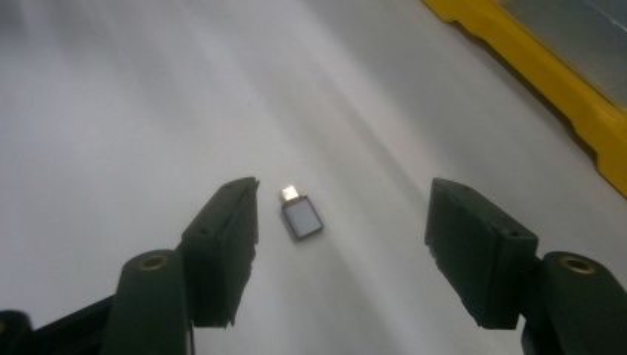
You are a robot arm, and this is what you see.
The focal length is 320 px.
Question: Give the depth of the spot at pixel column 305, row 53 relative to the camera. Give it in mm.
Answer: 212 mm

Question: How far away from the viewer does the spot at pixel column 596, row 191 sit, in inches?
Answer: 7.2 in

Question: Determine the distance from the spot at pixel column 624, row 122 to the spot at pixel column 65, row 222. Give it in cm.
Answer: 29.3 cm

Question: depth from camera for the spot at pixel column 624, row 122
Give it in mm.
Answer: 175 mm

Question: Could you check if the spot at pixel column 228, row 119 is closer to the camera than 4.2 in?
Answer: no

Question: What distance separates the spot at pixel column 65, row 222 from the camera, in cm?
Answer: 15.1 cm

